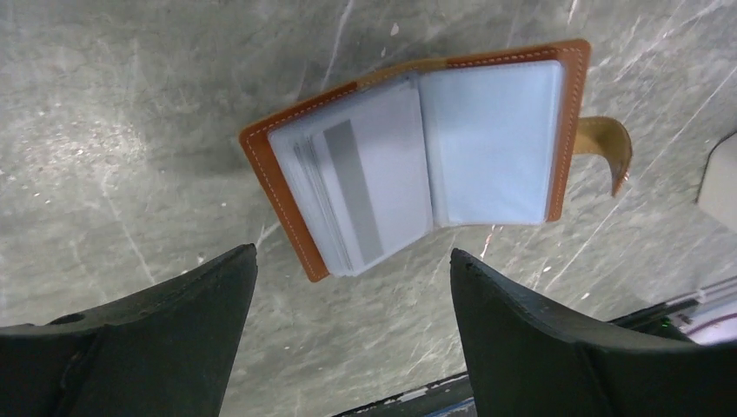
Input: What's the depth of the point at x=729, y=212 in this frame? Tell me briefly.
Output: The point at x=729, y=212 sits about 0.38 meters away.
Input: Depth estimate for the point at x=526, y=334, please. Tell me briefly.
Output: Roughly 0.08 meters.
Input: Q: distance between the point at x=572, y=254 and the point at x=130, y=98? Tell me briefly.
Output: About 0.35 meters apart.
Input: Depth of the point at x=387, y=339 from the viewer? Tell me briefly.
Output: 0.30 meters from the camera.
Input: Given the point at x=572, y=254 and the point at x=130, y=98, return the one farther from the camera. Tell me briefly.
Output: The point at x=572, y=254 is further.
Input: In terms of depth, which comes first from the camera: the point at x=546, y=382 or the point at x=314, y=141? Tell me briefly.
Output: That's the point at x=546, y=382.
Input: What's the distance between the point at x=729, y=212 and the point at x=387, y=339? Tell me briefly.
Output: Roughly 0.38 meters in a straight line.
